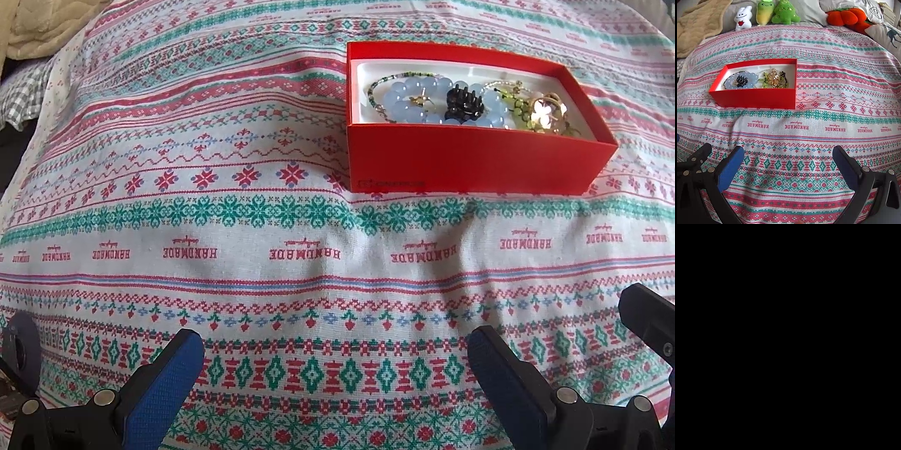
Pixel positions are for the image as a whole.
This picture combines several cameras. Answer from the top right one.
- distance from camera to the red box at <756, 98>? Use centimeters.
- 18.6 centimeters
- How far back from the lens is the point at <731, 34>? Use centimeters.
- 36.7 centimeters
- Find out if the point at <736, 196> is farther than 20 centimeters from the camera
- No
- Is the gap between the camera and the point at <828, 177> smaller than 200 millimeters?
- Yes
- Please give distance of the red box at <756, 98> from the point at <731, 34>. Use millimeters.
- 475 millimeters
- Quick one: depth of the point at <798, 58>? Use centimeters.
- 27.4 centimeters
